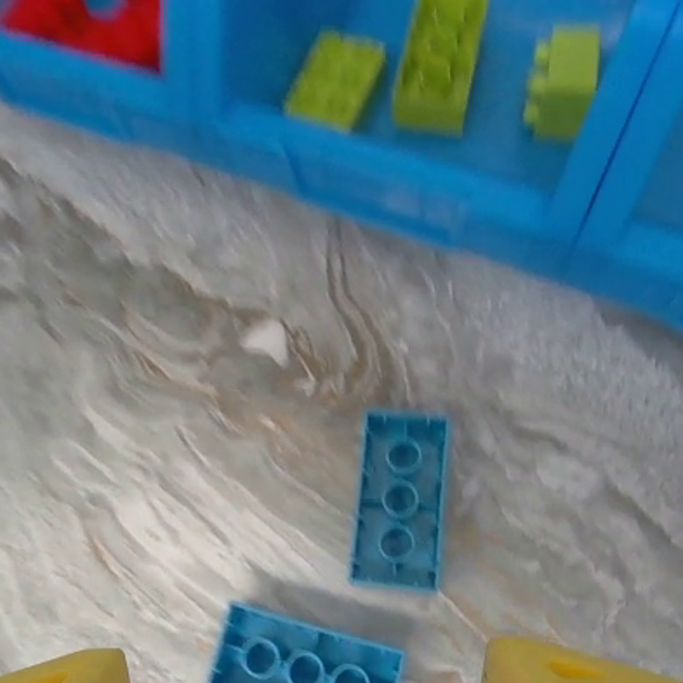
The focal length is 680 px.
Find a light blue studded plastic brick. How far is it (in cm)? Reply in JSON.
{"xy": [402, 490], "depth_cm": 24.6}
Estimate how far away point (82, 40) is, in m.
0.33
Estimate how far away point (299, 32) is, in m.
0.29
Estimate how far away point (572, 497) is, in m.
0.26
